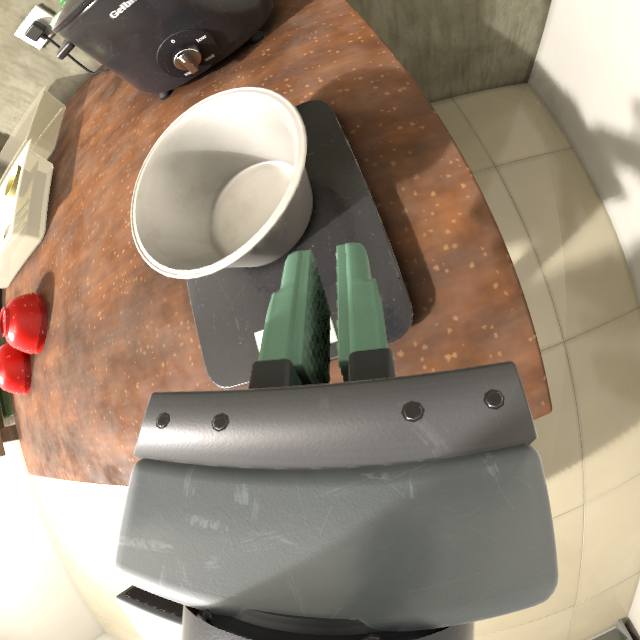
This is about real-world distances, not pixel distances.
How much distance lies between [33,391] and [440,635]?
2.164 feet

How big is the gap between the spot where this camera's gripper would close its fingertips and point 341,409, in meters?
0.07

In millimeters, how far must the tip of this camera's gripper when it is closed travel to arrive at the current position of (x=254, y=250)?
67

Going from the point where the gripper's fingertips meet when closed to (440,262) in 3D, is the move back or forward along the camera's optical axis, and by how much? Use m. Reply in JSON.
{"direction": "forward", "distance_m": 0.082}

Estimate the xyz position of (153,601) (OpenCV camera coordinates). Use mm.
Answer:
(-204, 345, 234)

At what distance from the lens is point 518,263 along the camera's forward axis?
81.3cm

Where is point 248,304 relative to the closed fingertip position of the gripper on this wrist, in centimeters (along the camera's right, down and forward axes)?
(-6.0, 0.4, 10.6)

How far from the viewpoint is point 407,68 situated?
723mm

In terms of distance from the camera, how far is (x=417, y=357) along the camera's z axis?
0.703ft

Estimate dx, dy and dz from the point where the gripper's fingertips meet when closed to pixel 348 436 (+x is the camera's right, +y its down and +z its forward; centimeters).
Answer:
(0.0, 3.9, -7.0)

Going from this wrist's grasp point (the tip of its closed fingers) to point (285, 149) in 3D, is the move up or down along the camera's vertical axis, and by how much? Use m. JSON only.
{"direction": "up", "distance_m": 0.110}

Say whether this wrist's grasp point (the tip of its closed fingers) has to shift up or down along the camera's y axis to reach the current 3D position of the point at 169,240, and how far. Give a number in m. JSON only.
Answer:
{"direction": "up", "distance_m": 0.040}

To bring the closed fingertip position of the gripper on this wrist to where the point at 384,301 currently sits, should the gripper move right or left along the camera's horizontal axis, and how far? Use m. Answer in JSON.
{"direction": "right", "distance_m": 0.037}

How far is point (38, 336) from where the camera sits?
35.9 cm

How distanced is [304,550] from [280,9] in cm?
51.8

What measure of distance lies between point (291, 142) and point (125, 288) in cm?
24.9

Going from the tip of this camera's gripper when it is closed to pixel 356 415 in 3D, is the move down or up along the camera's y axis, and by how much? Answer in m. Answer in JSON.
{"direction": "down", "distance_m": 0.035}

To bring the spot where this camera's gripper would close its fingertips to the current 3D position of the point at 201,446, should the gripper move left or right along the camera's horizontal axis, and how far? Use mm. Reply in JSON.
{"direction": "left", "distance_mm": 33}

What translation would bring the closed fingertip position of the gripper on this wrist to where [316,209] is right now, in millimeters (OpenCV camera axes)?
(-8, -66, 93)

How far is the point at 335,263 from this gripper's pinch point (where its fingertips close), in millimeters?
90
